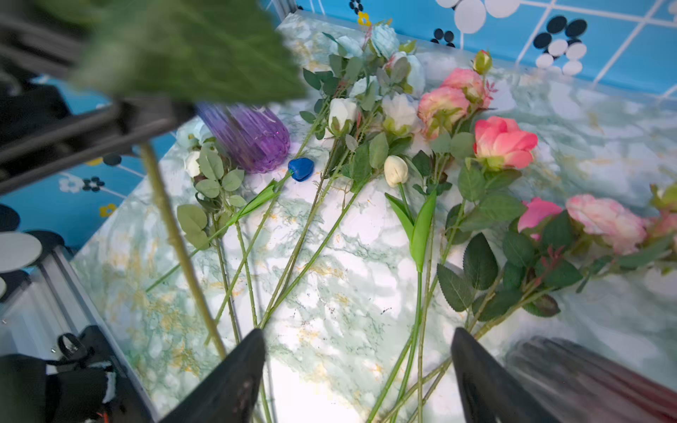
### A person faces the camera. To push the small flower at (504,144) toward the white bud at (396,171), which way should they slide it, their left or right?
right

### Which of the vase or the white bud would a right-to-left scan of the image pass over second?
the vase

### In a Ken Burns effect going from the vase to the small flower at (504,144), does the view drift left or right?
right

